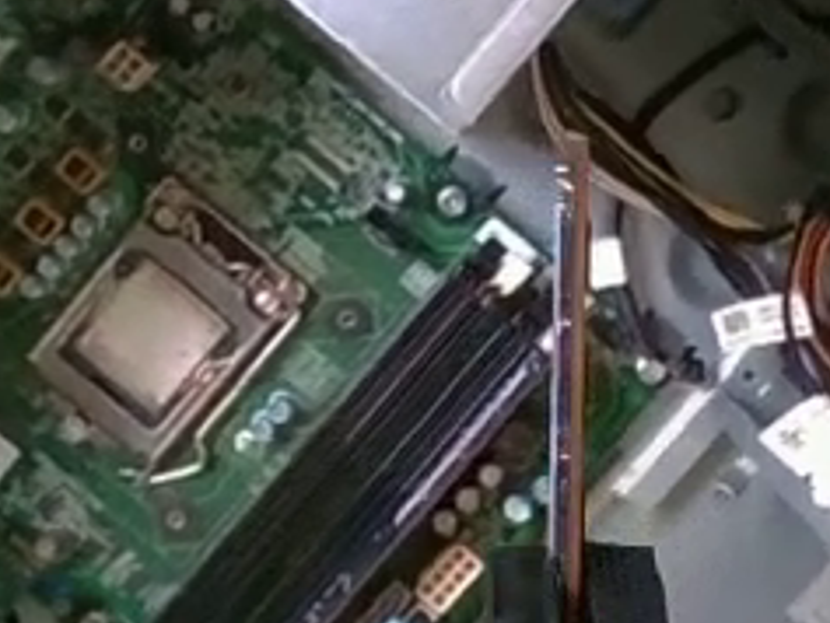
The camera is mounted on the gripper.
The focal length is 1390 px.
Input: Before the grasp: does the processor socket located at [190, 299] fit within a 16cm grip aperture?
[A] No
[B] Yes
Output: B
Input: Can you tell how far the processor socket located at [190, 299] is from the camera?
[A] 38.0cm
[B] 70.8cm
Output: A
